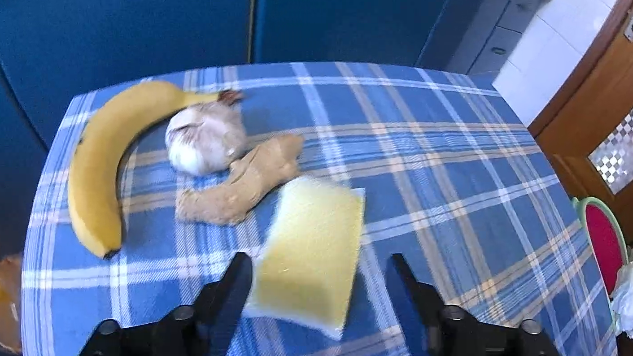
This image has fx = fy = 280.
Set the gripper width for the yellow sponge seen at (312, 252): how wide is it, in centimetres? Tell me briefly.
I'd put it at 4.9 cm.
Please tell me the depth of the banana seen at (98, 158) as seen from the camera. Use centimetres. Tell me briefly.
Its depth is about 13.6 cm.
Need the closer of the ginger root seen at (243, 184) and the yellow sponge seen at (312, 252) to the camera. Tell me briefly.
Should be the yellow sponge.
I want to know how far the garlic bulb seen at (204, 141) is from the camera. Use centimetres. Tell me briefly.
Estimated at 15.5 cm.
